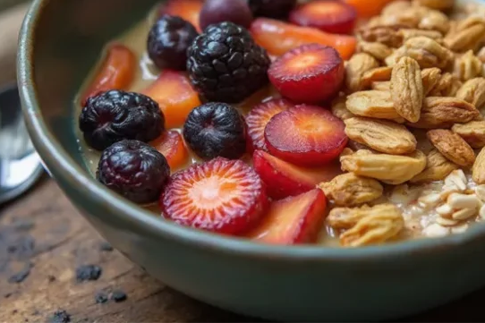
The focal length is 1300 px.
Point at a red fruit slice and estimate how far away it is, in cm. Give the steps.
Location: (297, 37)
Endpoints: (250, 30), (355, 46)
Size in the image = √((355 − 250)² + (46 − 30)²) = 106 px
Physical size ≈ 2.9 cm
Distance = focal length × physical size ÷ size in the image = 1300 × 2.9 ÷ 106 = 35.6 cm
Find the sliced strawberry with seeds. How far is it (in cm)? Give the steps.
Location: (216, 197)
Endpoints: (159, 199), (267, 197)
Size in the image = √((267 − 159)² + (199 − 197)²) = 108 px
Physical size ≈ 2.5 cm
Distance = focal length × physical size ÷ size in the image = 1300 × 2.5 ÷ 108 = 30.1 cm
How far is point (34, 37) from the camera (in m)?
0.327
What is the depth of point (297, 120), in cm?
32.0
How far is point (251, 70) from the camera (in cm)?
33.1
